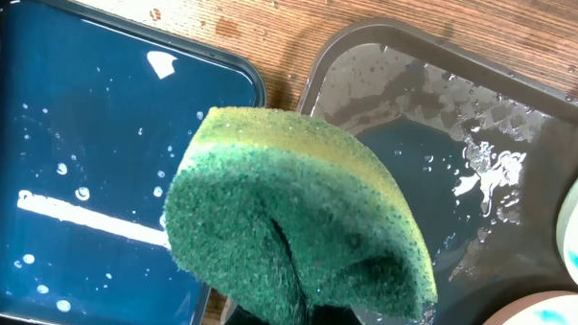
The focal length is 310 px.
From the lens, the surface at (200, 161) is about 2.5 in away.
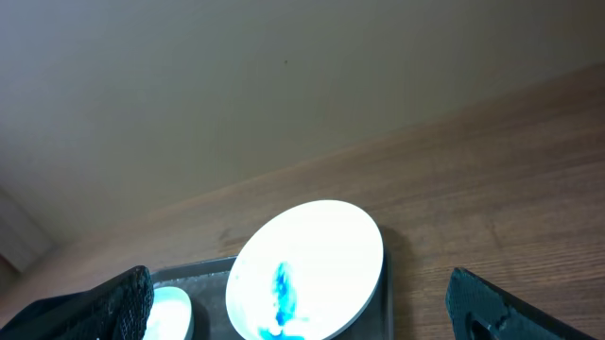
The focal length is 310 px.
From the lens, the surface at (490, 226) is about 12.2 in away.
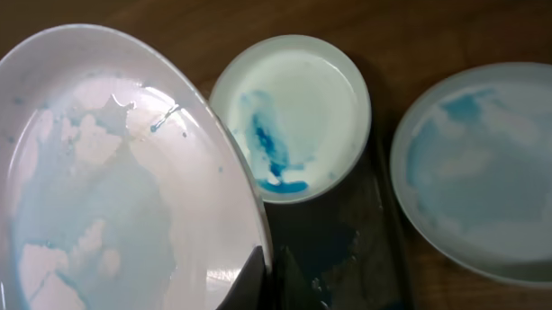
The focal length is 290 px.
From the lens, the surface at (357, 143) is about 11.3 in away.
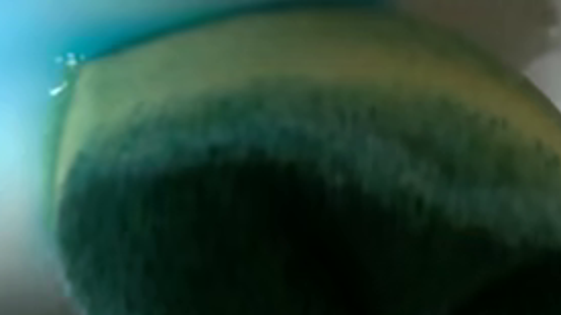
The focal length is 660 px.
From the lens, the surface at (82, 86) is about 2.7 in away.
